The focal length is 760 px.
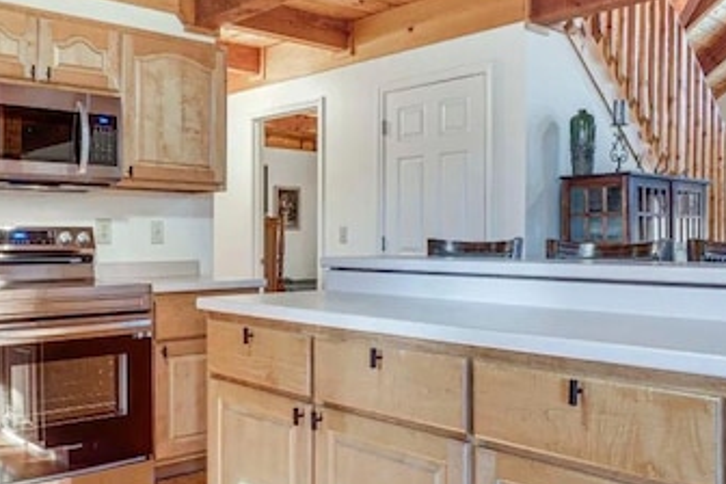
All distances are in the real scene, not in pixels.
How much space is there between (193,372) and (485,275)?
5.11ft

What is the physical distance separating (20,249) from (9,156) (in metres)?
0.46

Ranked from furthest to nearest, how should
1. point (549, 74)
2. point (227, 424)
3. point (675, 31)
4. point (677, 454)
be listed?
1. point (675, 31)
2. point (549, 74)
3. point (227, 424)
4. point (677, 454)

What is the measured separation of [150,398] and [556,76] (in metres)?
3.06

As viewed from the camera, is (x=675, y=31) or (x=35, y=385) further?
(x=675, y=31)

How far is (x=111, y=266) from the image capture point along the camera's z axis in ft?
12.1

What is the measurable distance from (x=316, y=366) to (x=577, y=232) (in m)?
2.91

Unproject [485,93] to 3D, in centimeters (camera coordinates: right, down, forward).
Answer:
(71, -88, 468)

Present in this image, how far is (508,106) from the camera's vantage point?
15.1 feet

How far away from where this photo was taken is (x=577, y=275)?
216 cm

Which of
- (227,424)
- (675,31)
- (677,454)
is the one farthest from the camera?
(675,31)

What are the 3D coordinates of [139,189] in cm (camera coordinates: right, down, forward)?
(-113, -27, 376)

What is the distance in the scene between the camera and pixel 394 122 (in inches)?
203

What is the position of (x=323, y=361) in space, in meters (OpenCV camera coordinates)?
(-0.11, 0.33, 2.10)

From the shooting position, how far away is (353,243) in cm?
540

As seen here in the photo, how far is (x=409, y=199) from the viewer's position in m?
5.07

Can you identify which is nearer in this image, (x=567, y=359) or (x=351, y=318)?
(x=567, y=359)

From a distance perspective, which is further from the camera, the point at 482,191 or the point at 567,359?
the point at 482,191

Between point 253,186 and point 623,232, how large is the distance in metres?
3.07

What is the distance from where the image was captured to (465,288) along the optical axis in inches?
96.5

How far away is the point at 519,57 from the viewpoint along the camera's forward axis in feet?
15.0

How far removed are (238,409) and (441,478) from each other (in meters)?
0.80

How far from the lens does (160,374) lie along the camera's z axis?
324 cm
